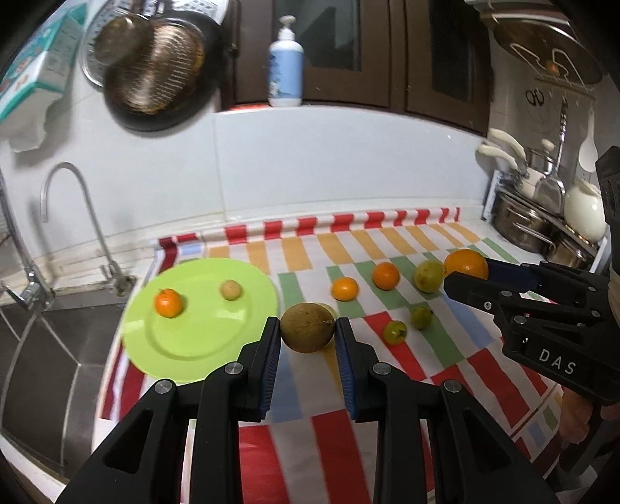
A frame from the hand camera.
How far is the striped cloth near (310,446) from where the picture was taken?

It's roughly 166 mm from the lens.

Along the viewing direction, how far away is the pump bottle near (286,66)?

Its depth is about 303 mm.

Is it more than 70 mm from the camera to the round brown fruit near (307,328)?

Yes.

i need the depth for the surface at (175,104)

About 263 mm.

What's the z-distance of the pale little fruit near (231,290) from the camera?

Depth: 305 mm.

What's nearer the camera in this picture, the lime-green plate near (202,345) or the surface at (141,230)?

The lime-green plate near (202,345), it seems.

